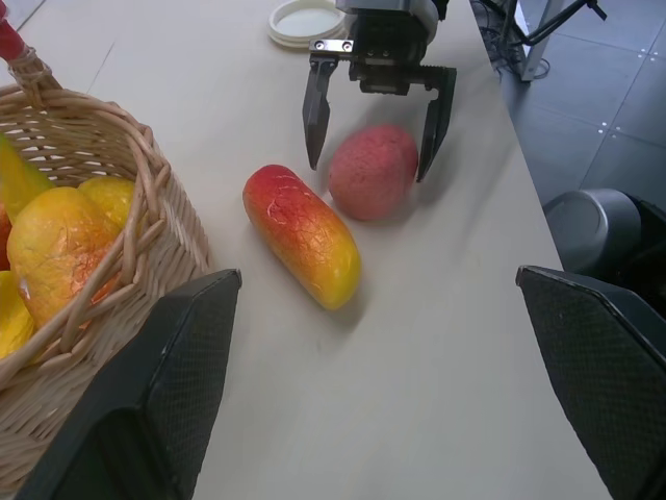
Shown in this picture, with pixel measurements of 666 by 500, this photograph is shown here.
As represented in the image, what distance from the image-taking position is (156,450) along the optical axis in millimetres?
59

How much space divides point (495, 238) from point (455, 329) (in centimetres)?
7.5

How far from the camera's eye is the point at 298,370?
0.786 feet

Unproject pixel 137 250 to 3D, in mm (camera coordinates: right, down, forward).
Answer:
(-78, -1, 165)

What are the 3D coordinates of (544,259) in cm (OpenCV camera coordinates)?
(13.7, 0.5, 26.4)

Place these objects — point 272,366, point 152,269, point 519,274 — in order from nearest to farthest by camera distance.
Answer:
point 519,274 < point 152,269 < point 272,366

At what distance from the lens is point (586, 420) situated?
2.96 inches

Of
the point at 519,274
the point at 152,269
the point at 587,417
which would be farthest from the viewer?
the point at 152,269

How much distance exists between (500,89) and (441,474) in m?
0.32

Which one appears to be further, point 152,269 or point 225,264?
point 225,264

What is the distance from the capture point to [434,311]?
251mm

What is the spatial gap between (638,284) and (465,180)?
0.621 feet

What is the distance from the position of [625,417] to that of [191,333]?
0.07 metres

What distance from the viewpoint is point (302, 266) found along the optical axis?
9.80 inches

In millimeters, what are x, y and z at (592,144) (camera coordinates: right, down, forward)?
(758, -317, 1187)

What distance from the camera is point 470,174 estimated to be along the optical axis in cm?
31.0

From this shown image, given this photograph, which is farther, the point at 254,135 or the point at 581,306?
the point at 254,135

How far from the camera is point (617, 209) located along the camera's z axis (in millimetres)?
381

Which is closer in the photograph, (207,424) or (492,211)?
(207,424)

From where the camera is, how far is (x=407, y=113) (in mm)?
355

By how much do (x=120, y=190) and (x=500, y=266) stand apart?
236 mm

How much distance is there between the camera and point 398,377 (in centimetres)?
23.2
